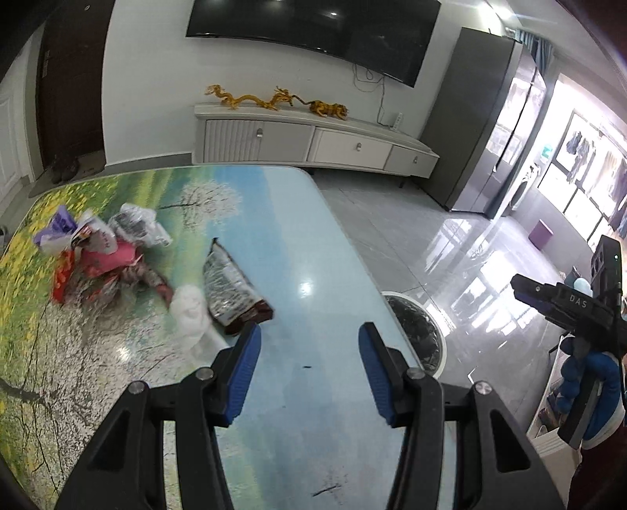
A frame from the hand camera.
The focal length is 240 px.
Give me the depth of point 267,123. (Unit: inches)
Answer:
About 40.8 inches
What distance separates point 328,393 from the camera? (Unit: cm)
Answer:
About 17.7 centimeters
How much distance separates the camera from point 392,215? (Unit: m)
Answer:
About 1.416 meters
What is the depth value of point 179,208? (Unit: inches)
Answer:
About 11.4 inches
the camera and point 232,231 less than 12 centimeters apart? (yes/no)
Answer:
No
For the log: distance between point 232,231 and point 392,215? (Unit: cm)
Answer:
About 131.2 centimeters
